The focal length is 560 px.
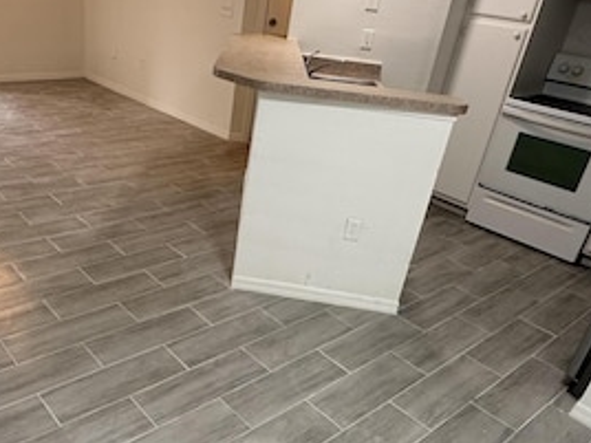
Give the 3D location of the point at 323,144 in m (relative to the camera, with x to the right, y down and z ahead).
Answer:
(0.09, -0.34, 2.62)

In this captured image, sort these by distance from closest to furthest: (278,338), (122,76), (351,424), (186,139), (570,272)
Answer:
(351,424)
(278,338)
(570,272)
(186,139)
(122,76)

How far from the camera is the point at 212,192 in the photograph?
4.01m

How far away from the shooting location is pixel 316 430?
2.09m

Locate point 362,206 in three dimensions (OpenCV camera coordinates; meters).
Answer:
(0.28, -0.06, 2.76)

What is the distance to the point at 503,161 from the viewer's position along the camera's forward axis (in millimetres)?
4035

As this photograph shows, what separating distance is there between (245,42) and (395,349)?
6.14 feet

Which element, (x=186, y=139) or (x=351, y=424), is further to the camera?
(x=186, y=139)

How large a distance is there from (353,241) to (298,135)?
1.96 ft

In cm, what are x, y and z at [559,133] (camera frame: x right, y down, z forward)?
(153, -51, 378)

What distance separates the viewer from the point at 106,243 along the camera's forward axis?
10.0ft

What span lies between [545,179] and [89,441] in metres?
3.21

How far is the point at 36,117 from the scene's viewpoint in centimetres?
504

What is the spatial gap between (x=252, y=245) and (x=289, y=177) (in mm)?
398

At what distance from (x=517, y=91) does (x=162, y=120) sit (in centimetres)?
315

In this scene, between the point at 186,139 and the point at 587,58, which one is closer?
the point at 587,58

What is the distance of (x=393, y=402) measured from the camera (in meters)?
2.32

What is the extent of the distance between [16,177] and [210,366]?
7.67 feet

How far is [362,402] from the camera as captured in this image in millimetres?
2283

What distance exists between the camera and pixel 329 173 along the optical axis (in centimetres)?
268

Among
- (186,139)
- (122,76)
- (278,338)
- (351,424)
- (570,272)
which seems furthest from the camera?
(122,76)

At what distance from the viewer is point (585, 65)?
413 centimetres

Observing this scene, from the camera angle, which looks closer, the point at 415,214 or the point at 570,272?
the point at 415,214
